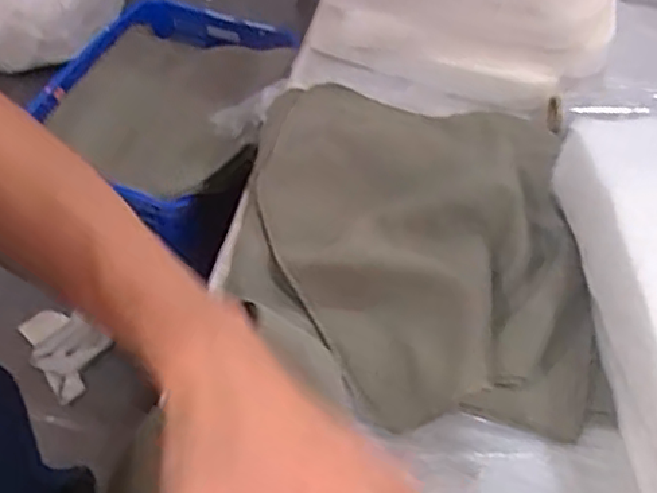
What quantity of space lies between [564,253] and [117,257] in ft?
2.25

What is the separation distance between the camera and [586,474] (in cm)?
84.8

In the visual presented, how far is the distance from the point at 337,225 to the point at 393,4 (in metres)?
0.39

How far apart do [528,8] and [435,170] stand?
293mm

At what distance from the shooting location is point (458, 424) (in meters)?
0.88

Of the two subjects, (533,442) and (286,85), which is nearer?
(533,442)

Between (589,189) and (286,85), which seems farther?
(286,85)

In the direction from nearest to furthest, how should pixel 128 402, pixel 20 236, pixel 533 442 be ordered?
pixel 20 236
pixel 533 442
pixel 128 402

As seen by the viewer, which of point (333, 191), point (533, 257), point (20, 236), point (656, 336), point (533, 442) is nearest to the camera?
point (20, 236)

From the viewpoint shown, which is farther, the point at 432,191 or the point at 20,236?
the point at 432,191

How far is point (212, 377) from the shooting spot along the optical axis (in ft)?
1.17

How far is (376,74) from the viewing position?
1316 mm

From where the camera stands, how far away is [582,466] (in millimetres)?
852

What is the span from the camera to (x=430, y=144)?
3.560 feet

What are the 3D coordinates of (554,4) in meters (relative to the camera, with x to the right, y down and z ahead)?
(0.330, -0.354, 1.119)

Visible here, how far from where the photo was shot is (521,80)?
1207 millimetres

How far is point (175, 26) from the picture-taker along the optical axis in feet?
6.37

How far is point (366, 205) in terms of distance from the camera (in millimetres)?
1034

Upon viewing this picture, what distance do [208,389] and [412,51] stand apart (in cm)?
97.8

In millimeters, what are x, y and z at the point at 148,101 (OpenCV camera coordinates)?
(-417, -336, 1797)

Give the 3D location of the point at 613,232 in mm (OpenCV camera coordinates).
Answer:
(316, -16, 845)

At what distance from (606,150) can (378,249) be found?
12.62 inches

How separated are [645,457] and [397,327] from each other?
0.29 meters
